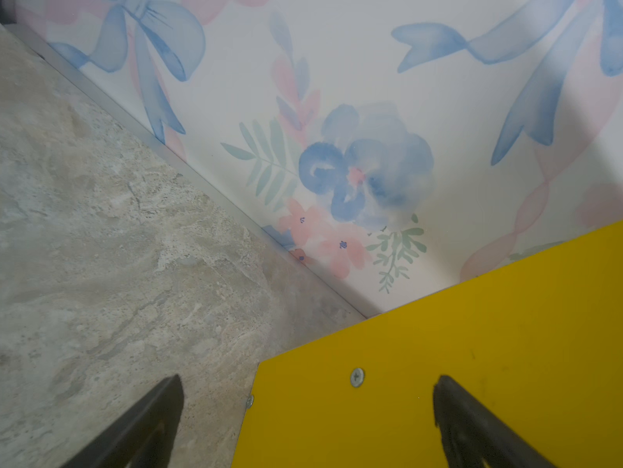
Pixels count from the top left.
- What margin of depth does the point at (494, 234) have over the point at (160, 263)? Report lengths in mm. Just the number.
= 69
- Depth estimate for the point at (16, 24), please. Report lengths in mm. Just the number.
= 280
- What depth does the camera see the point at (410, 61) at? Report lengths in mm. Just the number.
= 237
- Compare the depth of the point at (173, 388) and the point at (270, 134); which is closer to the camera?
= point at (173, 388)
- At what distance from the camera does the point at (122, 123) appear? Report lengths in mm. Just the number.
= 300
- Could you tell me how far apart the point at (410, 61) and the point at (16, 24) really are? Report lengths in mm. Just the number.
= 411
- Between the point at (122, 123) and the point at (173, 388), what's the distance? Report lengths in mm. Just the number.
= 322
